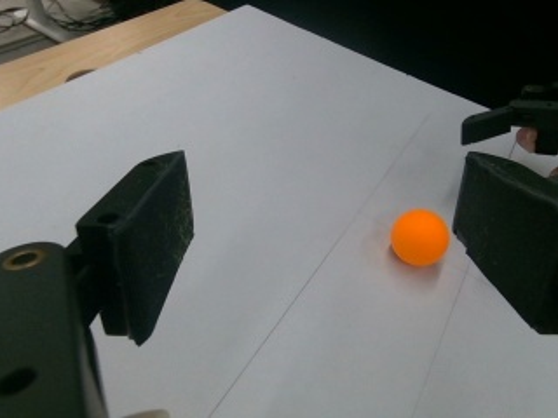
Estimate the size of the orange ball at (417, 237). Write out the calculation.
Physical span ≈ 3.8 cm
Opposite edges: (391, 237), (449, 237)
Apparent span = 449 - 391 = 58 px
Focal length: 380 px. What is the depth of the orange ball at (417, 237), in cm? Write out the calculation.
Distance = focal length × physical span / apparent span = 380 × 3.8 / 58 = 24.9 cm
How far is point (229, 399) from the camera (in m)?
0.201
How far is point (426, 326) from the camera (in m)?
0.249
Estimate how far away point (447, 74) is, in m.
0.874
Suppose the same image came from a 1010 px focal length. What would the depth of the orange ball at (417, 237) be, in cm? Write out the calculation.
Distance = focal length × physical span / apparent span = 1010 × 3.8 / 58 = 66.2 cm
